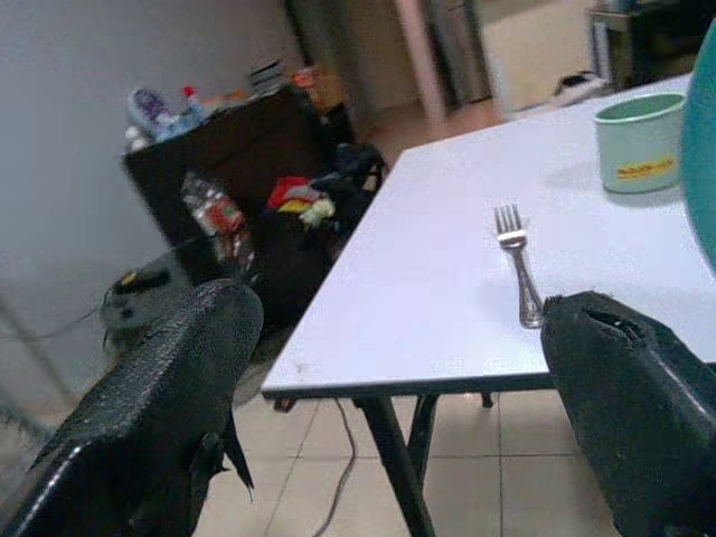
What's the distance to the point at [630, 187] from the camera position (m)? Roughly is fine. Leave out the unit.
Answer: 0.45
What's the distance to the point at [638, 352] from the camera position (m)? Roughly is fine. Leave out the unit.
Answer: 0.07
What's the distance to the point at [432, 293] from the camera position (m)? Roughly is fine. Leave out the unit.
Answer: 0.44
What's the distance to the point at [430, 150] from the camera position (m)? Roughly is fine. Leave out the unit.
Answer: 0.87
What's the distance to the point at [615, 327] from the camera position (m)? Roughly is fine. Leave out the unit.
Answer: 0.08
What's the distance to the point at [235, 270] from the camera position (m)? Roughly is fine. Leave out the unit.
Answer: 1.39
